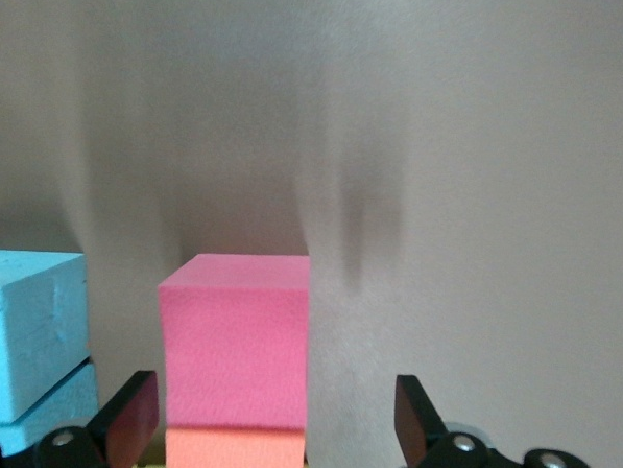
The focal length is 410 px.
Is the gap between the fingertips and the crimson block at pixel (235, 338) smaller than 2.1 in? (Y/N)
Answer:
Y
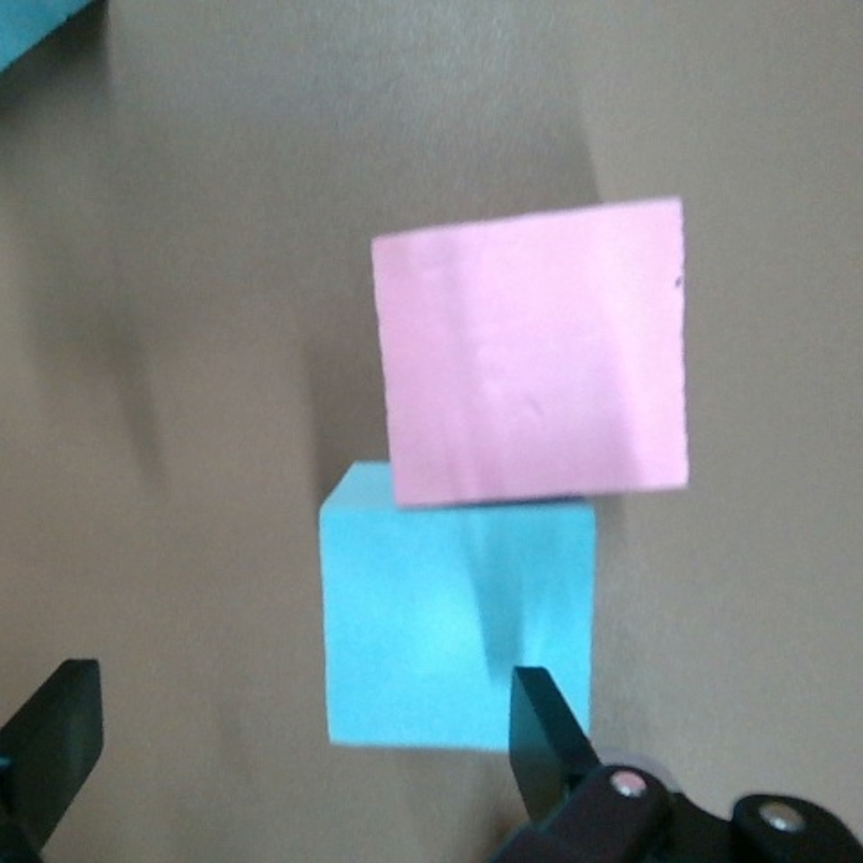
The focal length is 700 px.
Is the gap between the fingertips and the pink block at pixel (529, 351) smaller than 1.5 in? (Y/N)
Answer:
N
